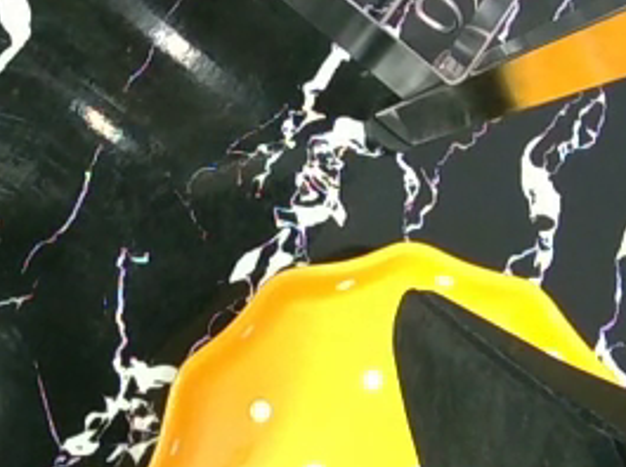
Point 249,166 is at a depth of 14.0 inches.
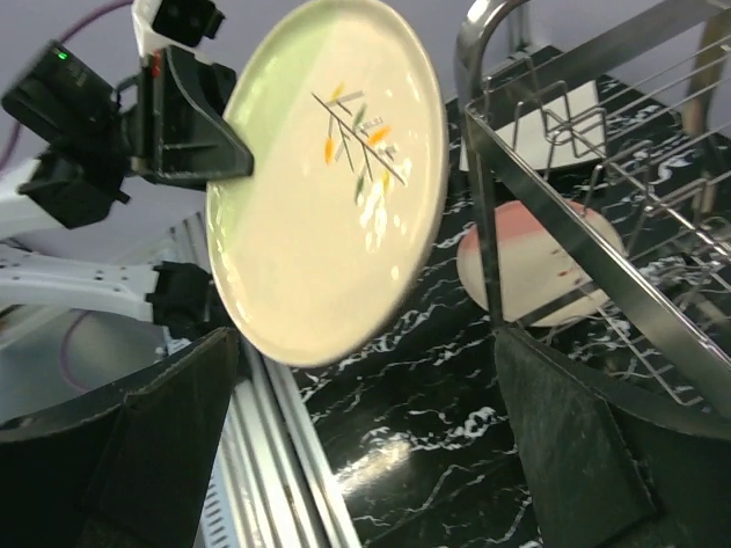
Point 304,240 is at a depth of 10.5 inches.
